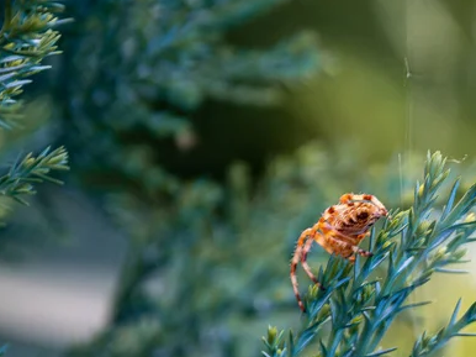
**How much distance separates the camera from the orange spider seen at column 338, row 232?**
0.212 m.

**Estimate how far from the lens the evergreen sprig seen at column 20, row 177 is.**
0.196 m.

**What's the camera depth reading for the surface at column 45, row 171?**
0.197 m.

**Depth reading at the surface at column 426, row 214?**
0.193 m.

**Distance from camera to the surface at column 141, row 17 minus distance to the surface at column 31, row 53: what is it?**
0.093 m.

